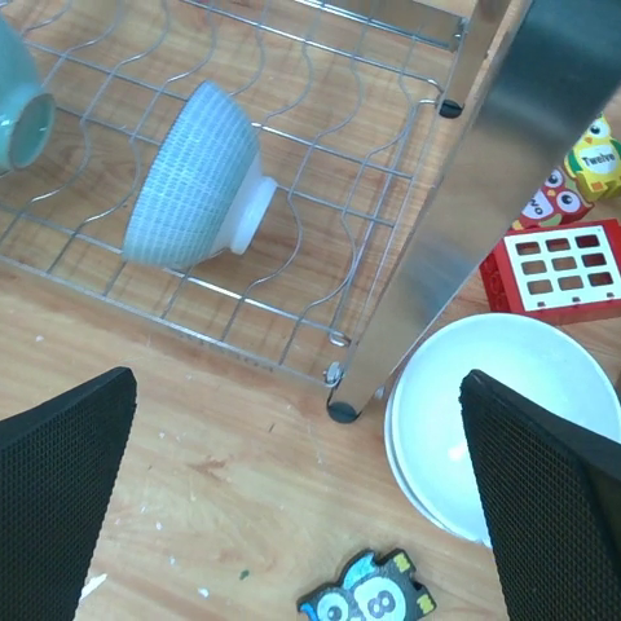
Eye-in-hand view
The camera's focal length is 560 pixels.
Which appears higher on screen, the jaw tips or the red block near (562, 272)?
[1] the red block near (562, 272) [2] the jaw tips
[1] the red block near (562, 272)
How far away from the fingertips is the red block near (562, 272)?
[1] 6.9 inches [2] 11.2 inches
[2] 11.2 inches
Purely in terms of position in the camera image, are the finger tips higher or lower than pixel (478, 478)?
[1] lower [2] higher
[2] higher
